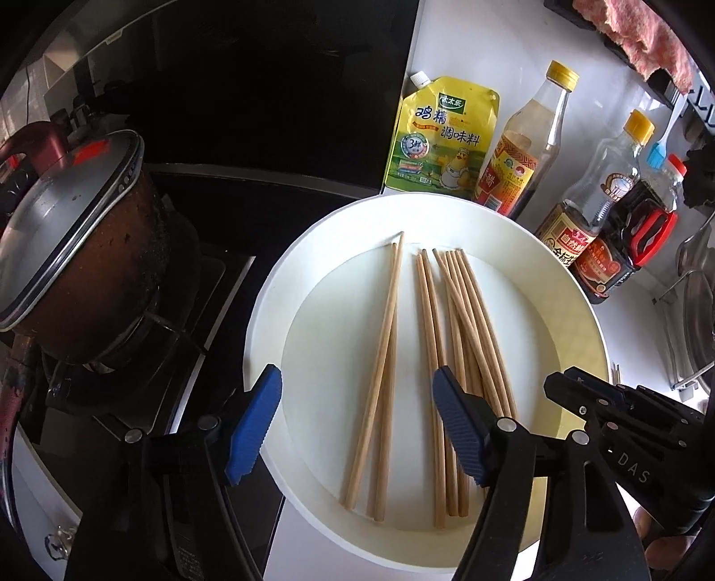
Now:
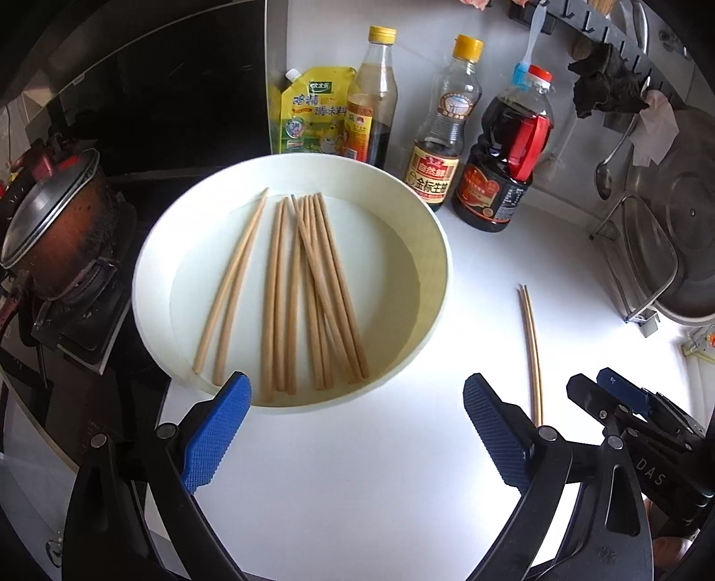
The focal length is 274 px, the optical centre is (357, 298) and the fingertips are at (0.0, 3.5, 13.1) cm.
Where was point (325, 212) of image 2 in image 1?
[476, 282]
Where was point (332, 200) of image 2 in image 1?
[476, 262]
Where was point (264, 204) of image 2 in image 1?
[399, 254]
